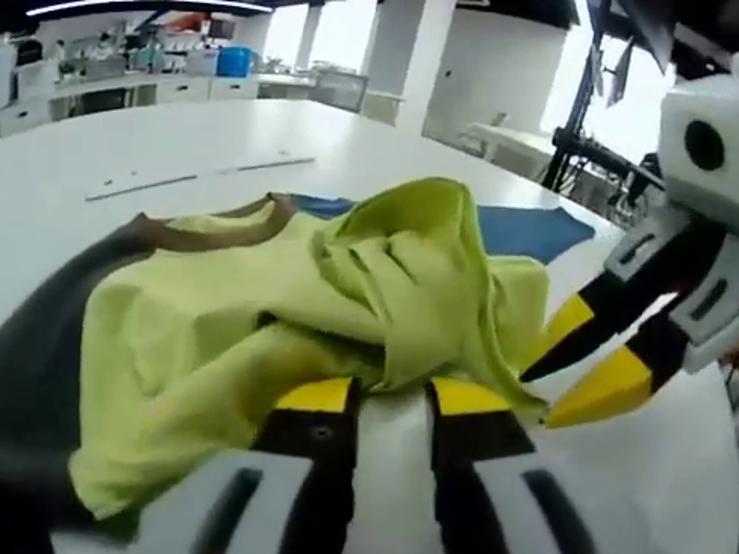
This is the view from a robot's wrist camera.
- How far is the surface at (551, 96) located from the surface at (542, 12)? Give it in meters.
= 1.418
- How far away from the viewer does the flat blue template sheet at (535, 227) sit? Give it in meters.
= 0.359
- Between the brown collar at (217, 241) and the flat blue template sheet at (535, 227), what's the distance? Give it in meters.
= 0.352
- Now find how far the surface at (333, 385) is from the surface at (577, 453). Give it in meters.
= 0.127
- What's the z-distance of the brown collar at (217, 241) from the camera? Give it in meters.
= 0.196
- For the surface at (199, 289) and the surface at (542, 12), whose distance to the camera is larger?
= surface at (542, 12)
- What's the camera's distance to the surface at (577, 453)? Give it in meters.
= 0.117
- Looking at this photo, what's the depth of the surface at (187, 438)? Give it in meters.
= 0.086
